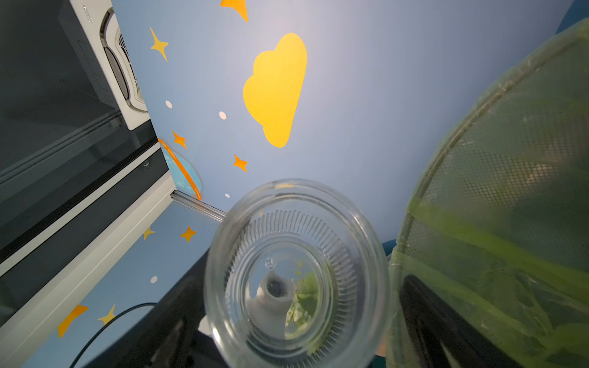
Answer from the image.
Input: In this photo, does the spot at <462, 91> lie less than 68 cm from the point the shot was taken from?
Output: yes
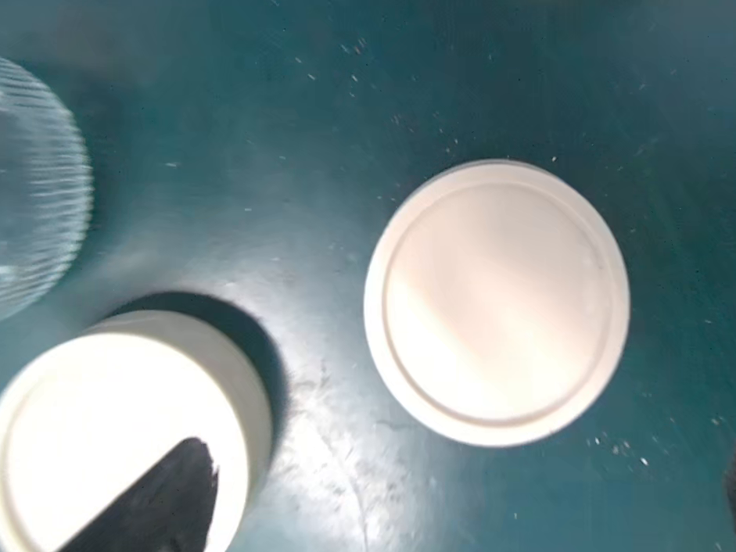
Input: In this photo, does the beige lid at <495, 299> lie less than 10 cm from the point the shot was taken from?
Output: no
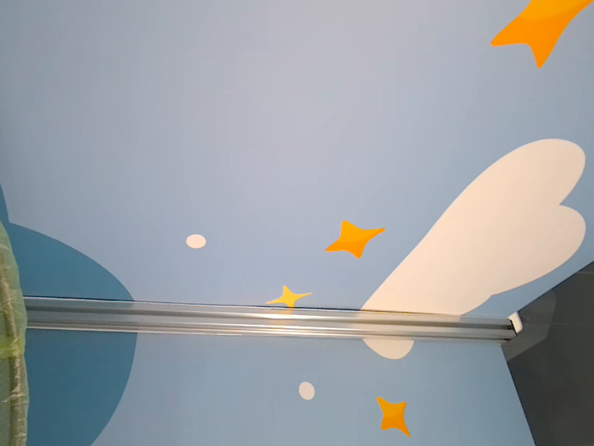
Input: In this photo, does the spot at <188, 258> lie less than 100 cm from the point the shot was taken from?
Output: yes
